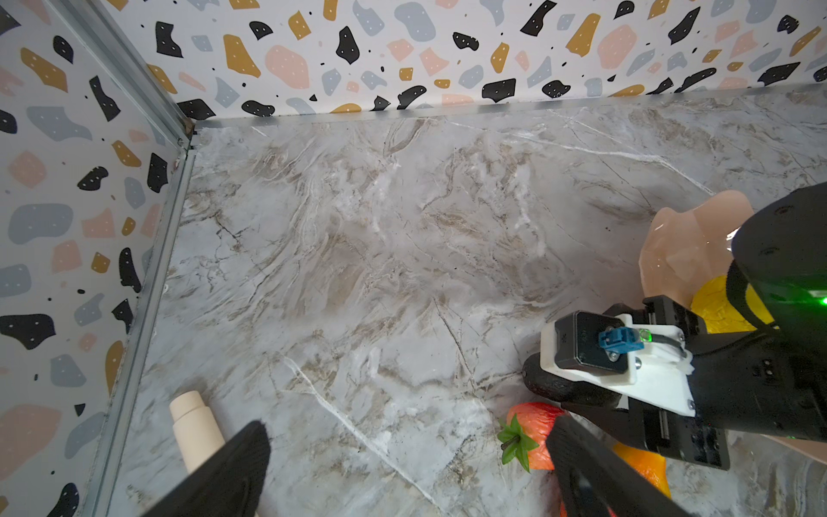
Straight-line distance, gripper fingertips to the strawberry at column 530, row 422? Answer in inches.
8.2 inches
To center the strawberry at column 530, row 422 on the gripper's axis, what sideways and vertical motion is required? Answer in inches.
right by 4.3 inches, down by 5.6 inches
